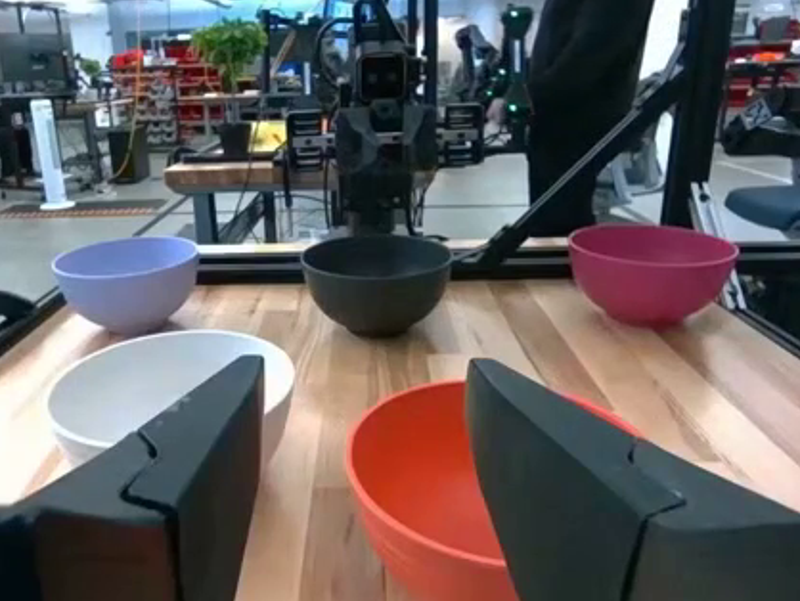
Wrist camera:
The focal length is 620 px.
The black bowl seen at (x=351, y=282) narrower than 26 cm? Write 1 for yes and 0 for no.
1
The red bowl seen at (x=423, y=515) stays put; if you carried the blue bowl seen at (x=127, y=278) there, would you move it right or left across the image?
Right.
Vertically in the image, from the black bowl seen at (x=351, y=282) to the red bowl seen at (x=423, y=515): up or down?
Down.
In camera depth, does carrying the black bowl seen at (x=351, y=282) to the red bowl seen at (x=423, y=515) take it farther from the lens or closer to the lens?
Closer.
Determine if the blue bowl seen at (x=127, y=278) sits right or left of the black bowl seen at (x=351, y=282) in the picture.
Left.
